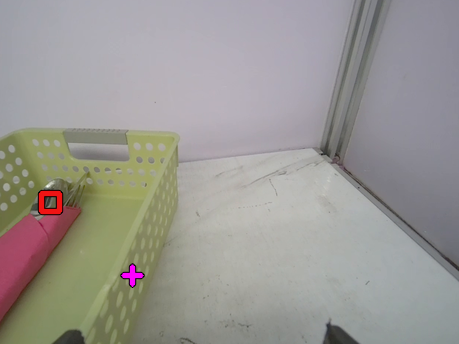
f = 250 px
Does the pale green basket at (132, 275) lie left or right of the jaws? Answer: left
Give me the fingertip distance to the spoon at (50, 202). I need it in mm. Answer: 258
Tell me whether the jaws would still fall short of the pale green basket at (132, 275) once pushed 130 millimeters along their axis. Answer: no
